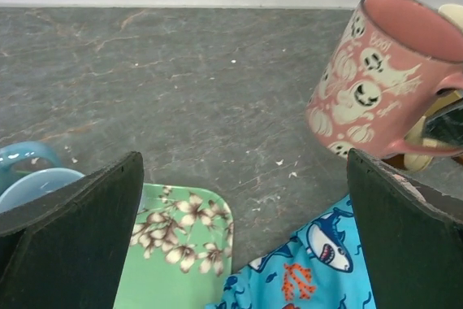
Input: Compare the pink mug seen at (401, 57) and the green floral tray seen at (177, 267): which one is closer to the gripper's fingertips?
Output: the pink mug
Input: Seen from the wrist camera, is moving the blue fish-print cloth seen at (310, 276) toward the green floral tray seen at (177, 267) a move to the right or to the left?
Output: left
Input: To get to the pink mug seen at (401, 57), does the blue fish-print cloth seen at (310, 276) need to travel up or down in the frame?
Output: up
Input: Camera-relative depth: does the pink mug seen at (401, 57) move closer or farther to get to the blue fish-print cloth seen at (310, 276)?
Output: farther
